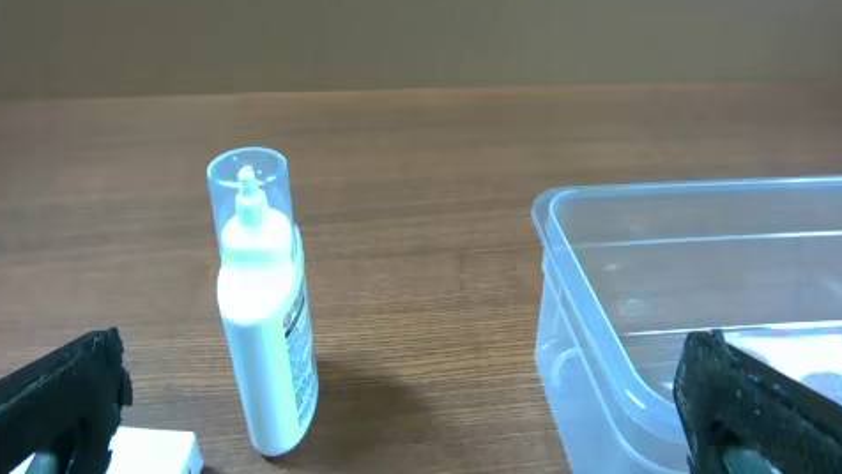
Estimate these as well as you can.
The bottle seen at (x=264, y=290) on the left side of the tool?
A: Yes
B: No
A
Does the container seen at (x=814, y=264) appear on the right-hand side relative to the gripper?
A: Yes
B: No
A
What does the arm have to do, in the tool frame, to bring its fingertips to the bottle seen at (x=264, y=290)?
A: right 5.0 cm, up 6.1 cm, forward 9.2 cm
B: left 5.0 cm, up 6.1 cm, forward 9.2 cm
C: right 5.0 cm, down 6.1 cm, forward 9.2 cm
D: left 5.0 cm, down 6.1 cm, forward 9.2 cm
D
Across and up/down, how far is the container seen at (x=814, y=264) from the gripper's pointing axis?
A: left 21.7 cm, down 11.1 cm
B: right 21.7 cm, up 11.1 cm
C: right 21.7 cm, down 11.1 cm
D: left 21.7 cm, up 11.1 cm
C
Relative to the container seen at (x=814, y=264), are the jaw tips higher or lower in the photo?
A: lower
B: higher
A
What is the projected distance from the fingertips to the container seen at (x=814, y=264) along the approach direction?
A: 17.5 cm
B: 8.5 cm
A
